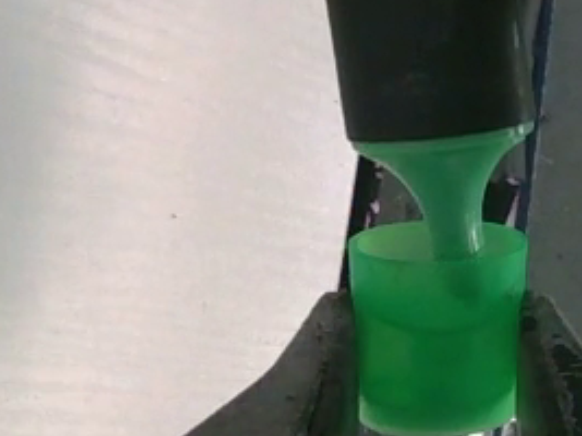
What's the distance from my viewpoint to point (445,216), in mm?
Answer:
131 mm
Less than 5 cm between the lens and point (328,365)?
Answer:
no
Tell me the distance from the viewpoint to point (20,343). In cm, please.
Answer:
21 cm
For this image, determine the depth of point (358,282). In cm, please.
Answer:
14 cm
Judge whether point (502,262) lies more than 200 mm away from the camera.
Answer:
no
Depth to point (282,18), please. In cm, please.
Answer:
25 cm
